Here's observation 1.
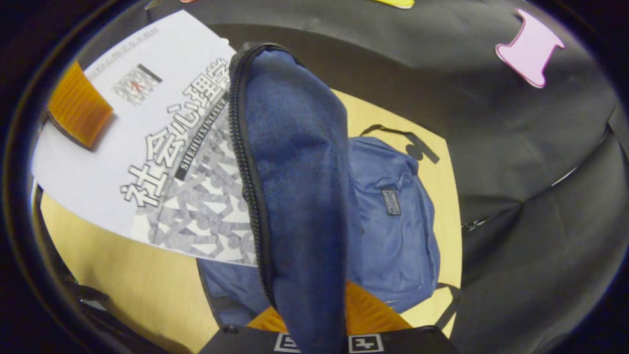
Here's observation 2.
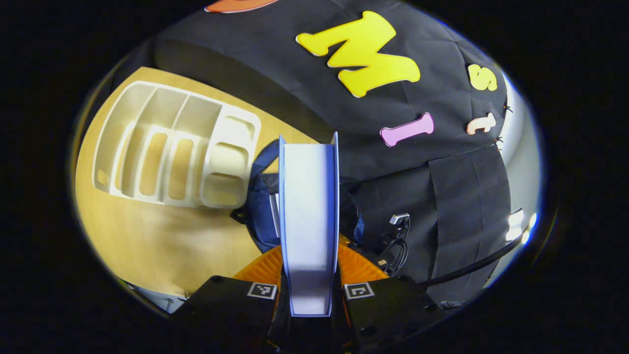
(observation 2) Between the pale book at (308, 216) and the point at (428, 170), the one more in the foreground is the pale book at (308, 216).
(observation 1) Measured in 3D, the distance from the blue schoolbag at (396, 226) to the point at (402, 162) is 13.4 centimeters.
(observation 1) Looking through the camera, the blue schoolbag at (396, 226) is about 29.6 centimeters away.
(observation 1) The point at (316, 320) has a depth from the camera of 6.1 centimeters.
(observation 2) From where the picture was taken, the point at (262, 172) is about 51.0 centimeters away.
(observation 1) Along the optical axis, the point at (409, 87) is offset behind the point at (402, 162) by 13.4 centimeters.
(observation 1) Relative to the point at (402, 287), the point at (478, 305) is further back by 19.3 centimeters.
